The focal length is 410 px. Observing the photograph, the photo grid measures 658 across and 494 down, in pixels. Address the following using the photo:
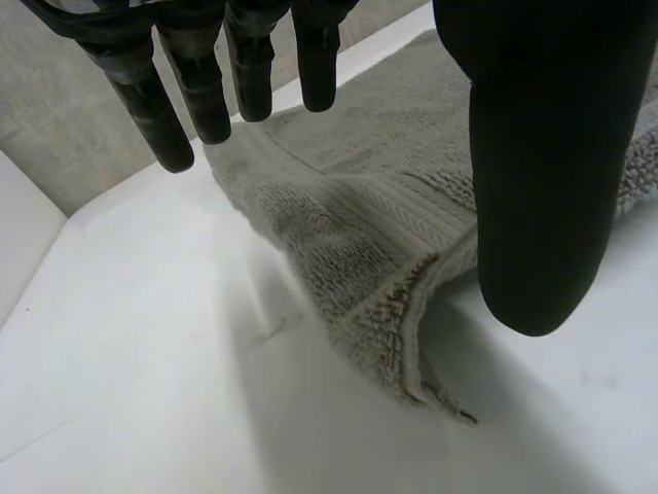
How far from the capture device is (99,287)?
345mm

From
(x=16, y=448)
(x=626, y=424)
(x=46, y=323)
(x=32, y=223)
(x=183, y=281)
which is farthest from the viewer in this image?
(x=32, y=223)

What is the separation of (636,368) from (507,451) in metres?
0.048

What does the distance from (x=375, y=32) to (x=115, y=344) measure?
66.6cm

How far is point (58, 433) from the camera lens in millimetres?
209

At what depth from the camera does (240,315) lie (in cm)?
21.6

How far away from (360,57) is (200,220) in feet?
1.380

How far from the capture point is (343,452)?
13.5 cm

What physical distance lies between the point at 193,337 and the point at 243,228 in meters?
0.103

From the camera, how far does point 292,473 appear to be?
136 millimetres

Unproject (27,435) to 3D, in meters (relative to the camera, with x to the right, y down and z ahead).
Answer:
(-0.167, 0.102, 0.220)

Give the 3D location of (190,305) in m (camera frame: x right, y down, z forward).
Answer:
(-0.086, 0.034, 0.247)

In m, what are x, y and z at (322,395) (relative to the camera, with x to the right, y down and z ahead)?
(-0.003, 0.056, 0.156)

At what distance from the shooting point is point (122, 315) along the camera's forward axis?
11.05 inches

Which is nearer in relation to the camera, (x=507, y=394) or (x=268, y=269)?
(x=507, y=394)

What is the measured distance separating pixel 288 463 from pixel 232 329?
0.085 m

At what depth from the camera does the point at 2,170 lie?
0.561 m

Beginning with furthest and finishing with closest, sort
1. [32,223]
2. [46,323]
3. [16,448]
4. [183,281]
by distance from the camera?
1. [32,223]
2. [46,323]
3. [183,281]
4. [16,448]

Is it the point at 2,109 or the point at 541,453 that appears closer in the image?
the point at 541,453

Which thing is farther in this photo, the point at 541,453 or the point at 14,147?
the point at 14,147

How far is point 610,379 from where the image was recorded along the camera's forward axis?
122 millimetres

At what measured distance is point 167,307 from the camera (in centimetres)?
26.1
